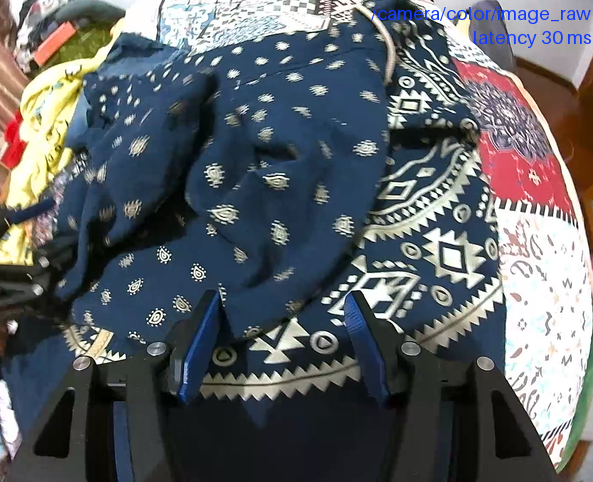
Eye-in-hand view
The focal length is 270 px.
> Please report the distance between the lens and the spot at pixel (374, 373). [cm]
7.3
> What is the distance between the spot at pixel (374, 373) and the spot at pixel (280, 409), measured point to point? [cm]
4.2
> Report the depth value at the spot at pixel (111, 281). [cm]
12.8
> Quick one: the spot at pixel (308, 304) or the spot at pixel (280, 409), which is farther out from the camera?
spot at pixel (308, 304)
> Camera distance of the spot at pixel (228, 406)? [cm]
9.0
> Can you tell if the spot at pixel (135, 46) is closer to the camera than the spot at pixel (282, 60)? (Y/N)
N
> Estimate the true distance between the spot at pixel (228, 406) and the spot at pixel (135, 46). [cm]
59.5
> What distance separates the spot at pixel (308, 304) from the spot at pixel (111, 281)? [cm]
11.4
